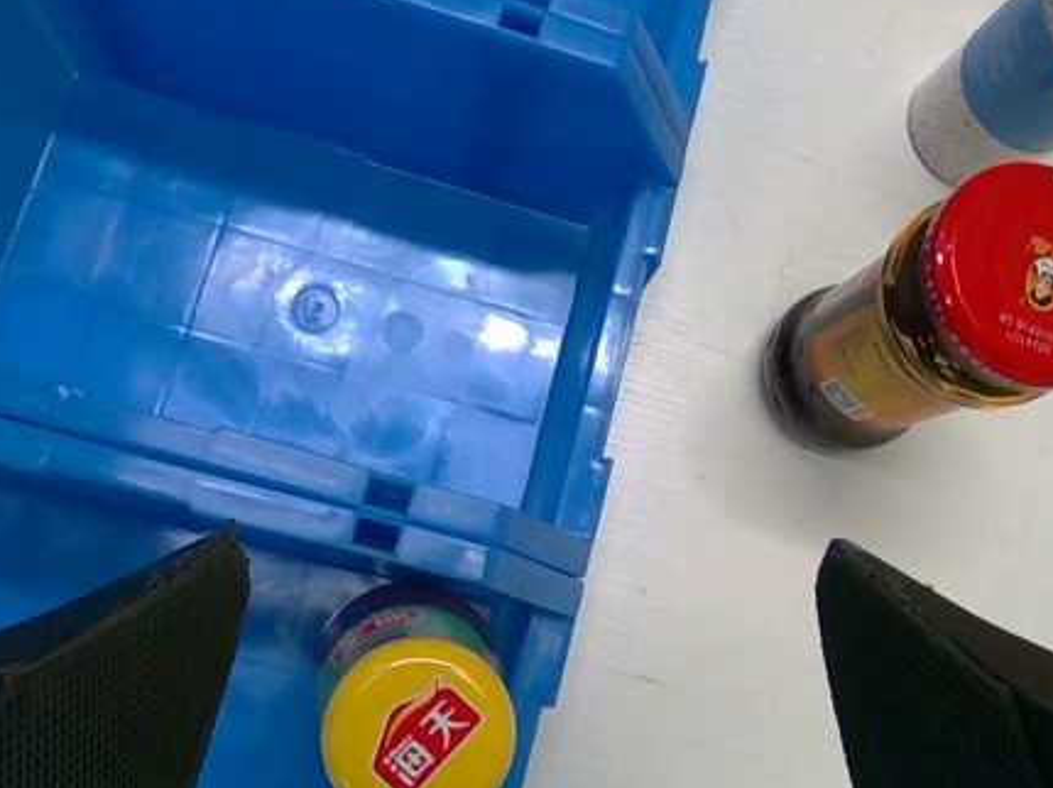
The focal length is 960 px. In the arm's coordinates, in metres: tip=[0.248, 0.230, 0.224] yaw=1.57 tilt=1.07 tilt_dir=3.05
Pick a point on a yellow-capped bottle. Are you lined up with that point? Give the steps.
Yellow-capped bottle: pixel (417, 710)
Where the gripper would land if it went straight down: (480, 585)
Offset right in the image ≈ -0.016 m
Offset up in the image ≈ -0.024 m
Image right, in the arm's axes = (cos(yaw), sin(yaw)) = (cos(1.57), sin(1.57)) = (0.001, 1.000)
Image up, in the arm's axes = (-sin(yaw), cos(yaw)) = (-1.000, 0.001)
Move = offset right * image right + offset up * image up = -0.016 * (0.001, 1.000) + (-0.024) * (-1.000, 0.001) = (0.024, -0.016) m
Target = tip + move = (0.248, 0.230) + (0.024, -0.016) = (0.272, 0.214) m
Length of the move = sqrt(0.024^2 + (-0.016)^2) = 0.029 m
Lined up (within 0.02 m)? 0.029 >= 0.02, so no
